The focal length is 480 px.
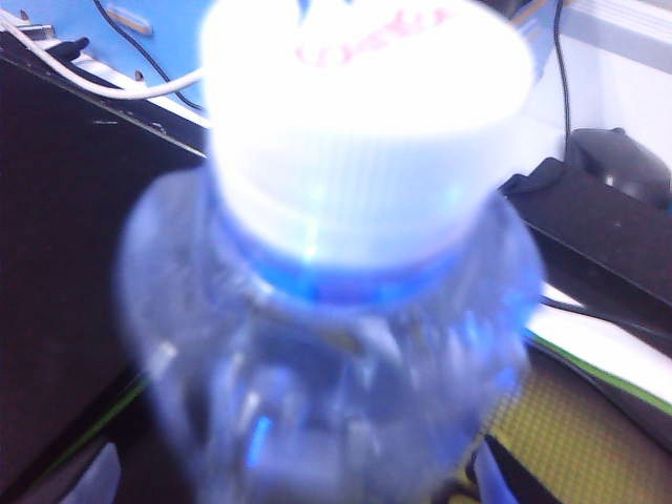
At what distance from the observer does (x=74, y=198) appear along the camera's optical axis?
9.45 inches

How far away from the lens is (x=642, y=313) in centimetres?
24.5

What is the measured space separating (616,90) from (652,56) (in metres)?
0.03

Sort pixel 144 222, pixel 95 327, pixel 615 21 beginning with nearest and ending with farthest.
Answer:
pixel 95 327, pixel 144 222, pixel 615 21

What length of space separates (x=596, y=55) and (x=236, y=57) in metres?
0.26

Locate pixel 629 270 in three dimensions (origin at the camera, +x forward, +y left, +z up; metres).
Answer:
(0.247, -0.148, -0.010)

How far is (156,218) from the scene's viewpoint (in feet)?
0.79

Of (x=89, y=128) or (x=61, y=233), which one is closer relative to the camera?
(x=61, y=233)

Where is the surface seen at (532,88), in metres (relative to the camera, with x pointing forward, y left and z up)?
(0.384, -0.153, 0.130)

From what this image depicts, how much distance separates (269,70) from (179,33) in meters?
0.08

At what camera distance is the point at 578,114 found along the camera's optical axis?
0.38 m

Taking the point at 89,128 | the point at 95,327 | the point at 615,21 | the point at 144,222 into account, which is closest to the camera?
the point at 95,327

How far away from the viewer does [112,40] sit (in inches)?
12.96

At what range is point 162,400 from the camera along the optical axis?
7.62 inches

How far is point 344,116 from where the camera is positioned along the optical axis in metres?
0.26

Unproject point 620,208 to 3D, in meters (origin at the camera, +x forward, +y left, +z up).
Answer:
(0.282, -0.163, 0.025)

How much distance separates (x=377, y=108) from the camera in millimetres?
261

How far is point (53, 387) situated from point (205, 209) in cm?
10.9

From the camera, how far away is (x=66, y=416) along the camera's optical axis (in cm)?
17.6

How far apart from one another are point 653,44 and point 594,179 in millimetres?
117

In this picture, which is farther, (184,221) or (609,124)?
(609,124)

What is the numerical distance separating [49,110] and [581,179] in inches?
12.74

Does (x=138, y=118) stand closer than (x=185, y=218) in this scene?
No
